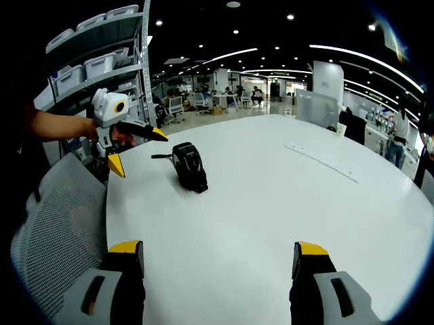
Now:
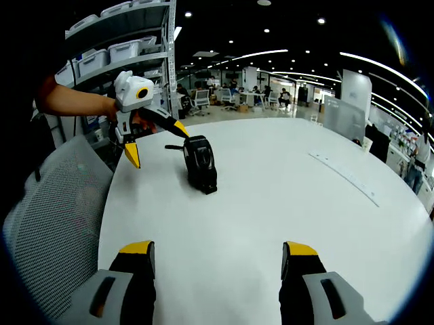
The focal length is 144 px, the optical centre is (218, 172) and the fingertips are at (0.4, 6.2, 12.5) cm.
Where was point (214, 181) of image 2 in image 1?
[204, 181]
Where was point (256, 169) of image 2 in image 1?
[240, 166]
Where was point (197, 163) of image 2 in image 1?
[188, 167]
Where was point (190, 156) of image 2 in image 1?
[181, 161]
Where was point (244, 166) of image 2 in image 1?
[229, 165]
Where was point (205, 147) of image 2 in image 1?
[193, 152]
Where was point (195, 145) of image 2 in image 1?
[184, 151]
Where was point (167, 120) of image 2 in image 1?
[145, 128]
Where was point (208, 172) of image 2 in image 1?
[198, 173]
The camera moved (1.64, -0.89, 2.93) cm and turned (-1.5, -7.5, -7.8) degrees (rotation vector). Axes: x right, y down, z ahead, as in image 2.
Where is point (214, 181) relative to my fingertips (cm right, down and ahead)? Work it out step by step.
Match in image 1: (204, 181)
Lens distortion: small
With the camera's turn undone = (204, 181) rotated by (1.5, 7.5, 7.8) degrees = (222, 177)
Parallax in x = 222 − 214 = 8 px, too small to triangulate
Estimated depth ≈ 26.7 cm
Right of the camera = (x − centre x) × depth / focal length = (214 − 218) × 26.7 / 144 = -0.7 cm
Down from the camera = (y − centre y) × depth / focal length = (181 − 172) × 26.7 / 144 = 1.7 cm
Offset = (right, down, depth) − fingertips = (-0.7, 1.7, 26.7) − (0.4, 6.2, 12.5) = (-1.1, -4.5, 14.2) cm
Between the fingers? no
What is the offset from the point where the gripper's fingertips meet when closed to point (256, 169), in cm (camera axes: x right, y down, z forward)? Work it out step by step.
Match in image 1: (240, 166)
Lens distortion: small
With the camera's turn undone = (240, 166) rotated by (1.5, 7.5, 7.8) degrees = (261, 166)
Parallax in x = 261 − 256 = 5 px, too small to triangulate
Estimated depth ≈ 32.7 cm
Right of the camera ≈ 8.8 cm
Down from the camera ≈ -0.8 cm
Offset = (right, down, depth) − fingertips = (8.8, -0.8, 32.7) − (0.4, 6.2, 12.5) = (8.4, -7.0, 20.2) cm
Between the fingers? no
